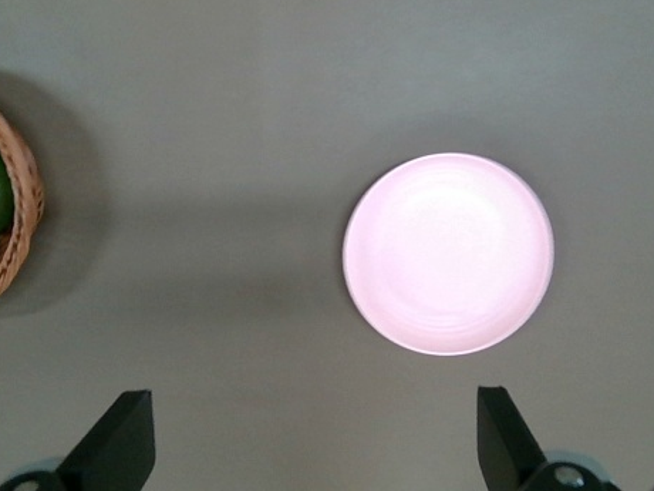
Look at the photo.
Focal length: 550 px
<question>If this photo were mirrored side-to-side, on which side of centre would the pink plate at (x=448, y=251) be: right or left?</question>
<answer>left</answer>
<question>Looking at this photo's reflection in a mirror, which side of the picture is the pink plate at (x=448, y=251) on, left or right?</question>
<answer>left</answer>
